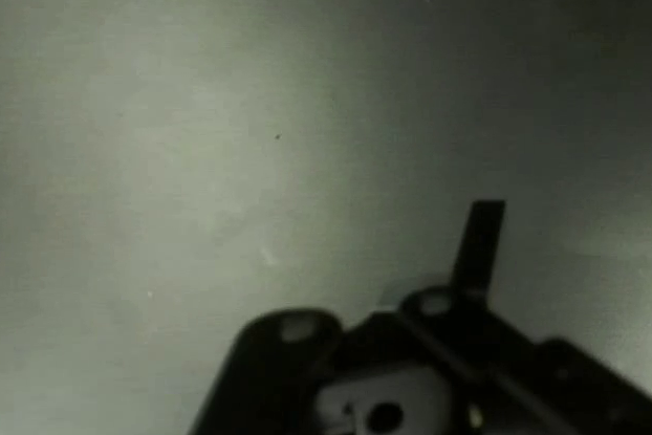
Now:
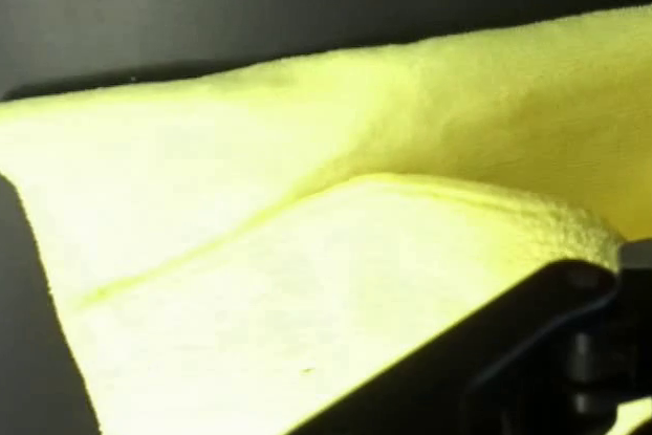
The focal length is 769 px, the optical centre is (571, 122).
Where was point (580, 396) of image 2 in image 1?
on the gripper
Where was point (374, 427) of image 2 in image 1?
on the gripper
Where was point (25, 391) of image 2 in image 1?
out of view
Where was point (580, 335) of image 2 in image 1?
on the gripper
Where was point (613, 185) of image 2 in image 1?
out of view
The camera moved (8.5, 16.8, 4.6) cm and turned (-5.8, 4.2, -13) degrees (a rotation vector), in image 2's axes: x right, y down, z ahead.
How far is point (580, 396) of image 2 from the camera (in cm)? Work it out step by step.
Match in image 1: it moves with the camera, so can't triangulate
Estimated depth ~ 12.2 cm
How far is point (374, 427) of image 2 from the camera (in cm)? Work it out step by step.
Match in image 1: it moves with the camera, so can't triangulate
Estimated depth ~ 8.9 cm
